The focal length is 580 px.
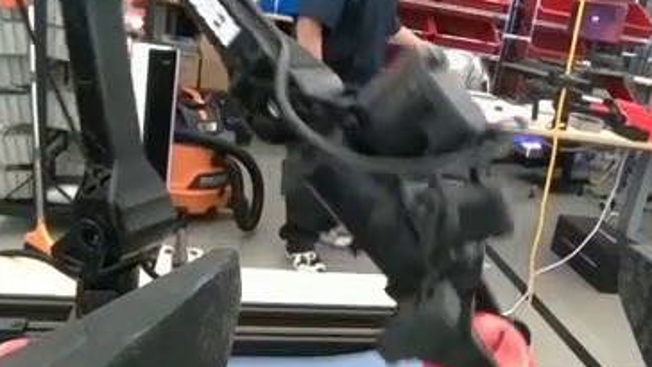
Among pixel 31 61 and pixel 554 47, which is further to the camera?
pixel 554 47

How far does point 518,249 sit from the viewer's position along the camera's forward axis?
308.6 centimetres

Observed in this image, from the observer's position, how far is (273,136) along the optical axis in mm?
410

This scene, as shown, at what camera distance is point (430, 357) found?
38.6cm

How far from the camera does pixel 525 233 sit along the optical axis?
329.5 cm

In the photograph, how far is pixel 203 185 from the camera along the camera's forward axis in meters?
2.796

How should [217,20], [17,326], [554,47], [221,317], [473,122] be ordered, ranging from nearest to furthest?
[221,317], [473,122], [217,20], [17,326], [554,47]

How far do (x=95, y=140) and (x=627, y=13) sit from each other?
456.1 centimetres

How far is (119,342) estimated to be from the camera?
2.78 inches

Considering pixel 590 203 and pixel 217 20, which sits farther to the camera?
pixel 590 203

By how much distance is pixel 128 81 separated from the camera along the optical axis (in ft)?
1.743

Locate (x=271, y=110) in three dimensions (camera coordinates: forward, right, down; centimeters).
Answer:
(40.7, -3.7, -5.1)

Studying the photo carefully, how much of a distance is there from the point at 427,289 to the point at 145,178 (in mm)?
300

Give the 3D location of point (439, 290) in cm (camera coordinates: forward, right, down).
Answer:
(36.2, 7.2, 6.7)

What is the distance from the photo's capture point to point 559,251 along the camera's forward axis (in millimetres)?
3013

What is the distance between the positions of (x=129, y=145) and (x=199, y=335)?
477 mm

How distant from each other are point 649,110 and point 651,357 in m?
2.867

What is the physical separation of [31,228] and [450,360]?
7.939 feet

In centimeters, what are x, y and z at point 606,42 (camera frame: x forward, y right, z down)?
(416.8, 210.4, -106.2)

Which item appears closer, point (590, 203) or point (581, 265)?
point (581, 265)

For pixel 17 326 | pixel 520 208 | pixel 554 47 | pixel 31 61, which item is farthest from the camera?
pixel 554 47

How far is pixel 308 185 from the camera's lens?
42.0 cm

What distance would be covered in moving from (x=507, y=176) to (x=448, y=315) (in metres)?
4.147
